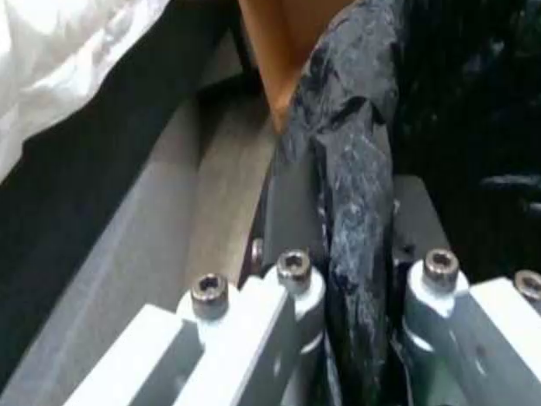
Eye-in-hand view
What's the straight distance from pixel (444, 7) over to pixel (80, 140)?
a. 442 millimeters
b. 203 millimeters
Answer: a. 442 millimeters
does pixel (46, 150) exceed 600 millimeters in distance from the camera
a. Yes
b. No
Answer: b. No
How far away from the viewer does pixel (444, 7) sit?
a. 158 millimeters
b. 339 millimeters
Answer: a. 158 millimeters
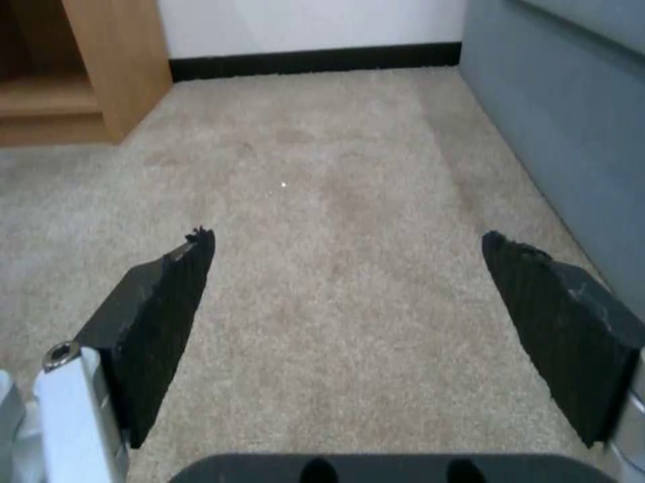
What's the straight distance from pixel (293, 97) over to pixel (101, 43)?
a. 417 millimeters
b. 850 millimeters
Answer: a. 417 millimeters
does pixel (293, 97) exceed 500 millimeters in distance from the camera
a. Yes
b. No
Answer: a. Yes
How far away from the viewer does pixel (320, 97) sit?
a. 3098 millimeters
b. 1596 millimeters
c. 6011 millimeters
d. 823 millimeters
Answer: d. 823 millimeters
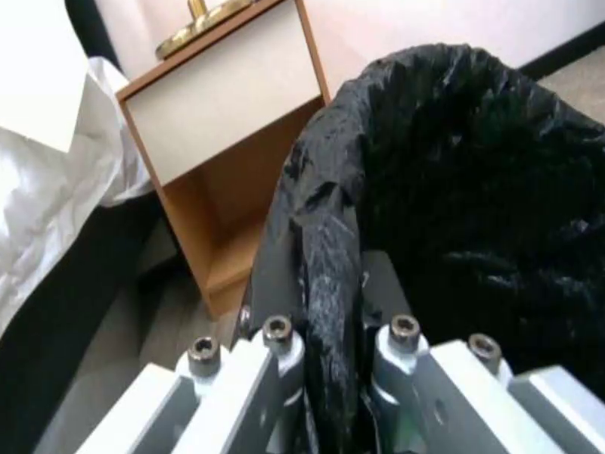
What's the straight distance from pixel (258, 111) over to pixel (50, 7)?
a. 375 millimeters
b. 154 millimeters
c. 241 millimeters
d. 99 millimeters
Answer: a. 375 millimeters
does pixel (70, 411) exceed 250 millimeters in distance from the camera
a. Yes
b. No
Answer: a. Yes
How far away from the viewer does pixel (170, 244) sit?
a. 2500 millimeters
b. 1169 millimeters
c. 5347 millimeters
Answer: b. 1169 millimeters
